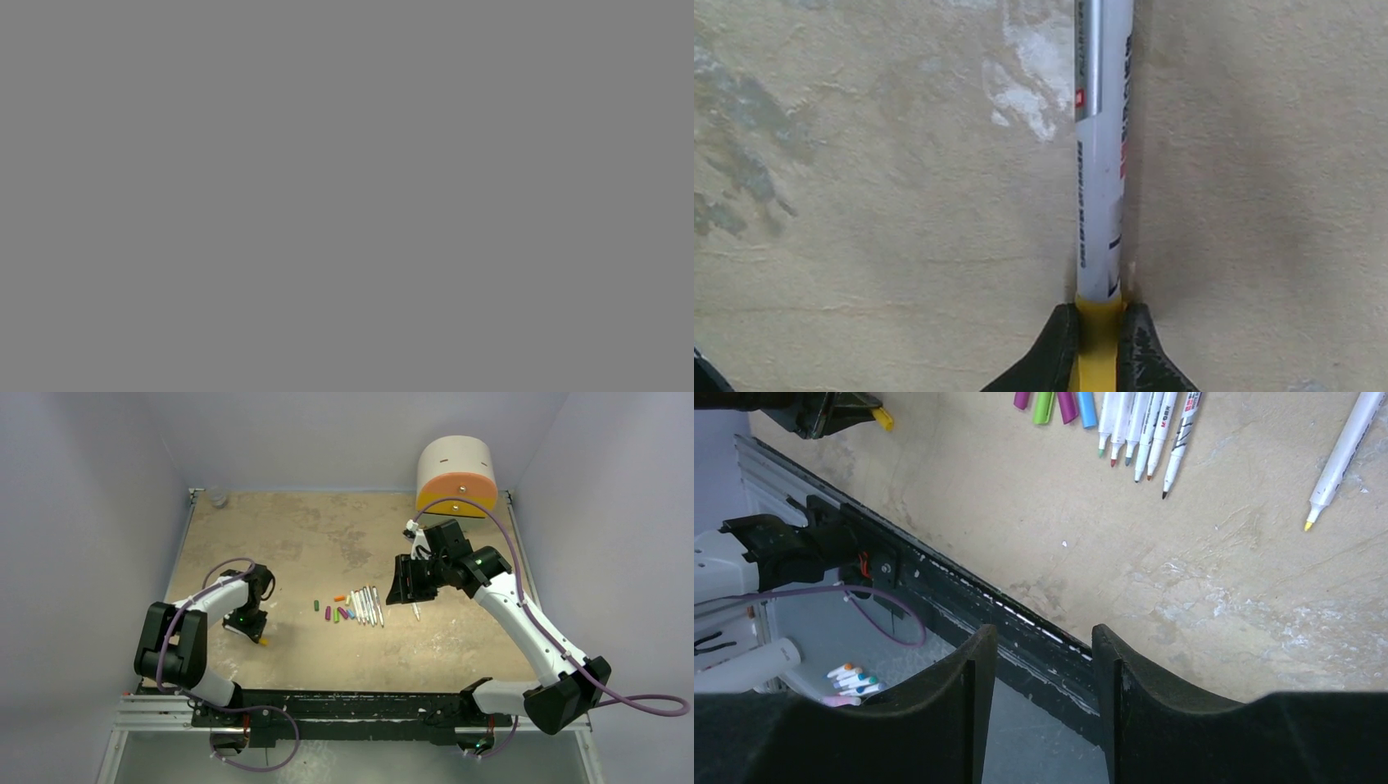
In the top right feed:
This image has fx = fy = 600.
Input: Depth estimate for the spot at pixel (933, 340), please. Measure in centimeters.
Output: 17.5 centimeters
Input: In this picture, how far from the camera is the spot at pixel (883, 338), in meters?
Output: 0.181 meters
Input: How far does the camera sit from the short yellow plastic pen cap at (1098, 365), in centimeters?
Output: 14.8 centimeters
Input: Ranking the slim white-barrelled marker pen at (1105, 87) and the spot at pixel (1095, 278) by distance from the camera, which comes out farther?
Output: the spot at pixel (1095, 278)
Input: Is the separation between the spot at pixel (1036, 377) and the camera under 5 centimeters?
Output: nope
